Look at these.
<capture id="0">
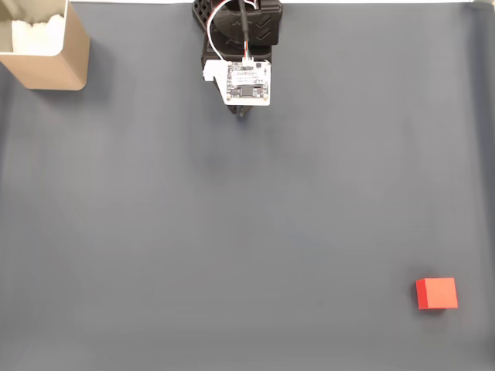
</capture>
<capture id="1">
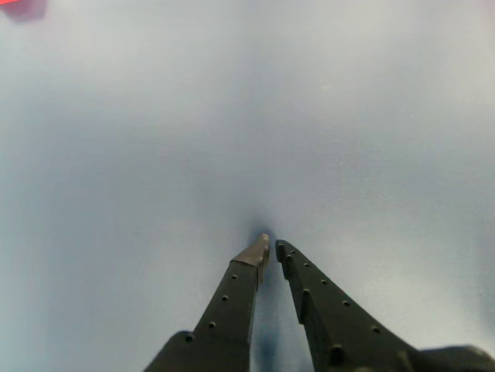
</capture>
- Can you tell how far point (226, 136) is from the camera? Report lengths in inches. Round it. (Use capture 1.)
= 5
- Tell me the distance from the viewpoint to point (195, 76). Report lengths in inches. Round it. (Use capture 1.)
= 5
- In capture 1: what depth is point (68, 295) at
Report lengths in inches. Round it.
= 4
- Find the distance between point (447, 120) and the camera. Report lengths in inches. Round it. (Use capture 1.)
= 5
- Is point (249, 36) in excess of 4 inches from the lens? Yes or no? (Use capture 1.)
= yes
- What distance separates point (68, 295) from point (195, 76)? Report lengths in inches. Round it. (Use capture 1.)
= 6
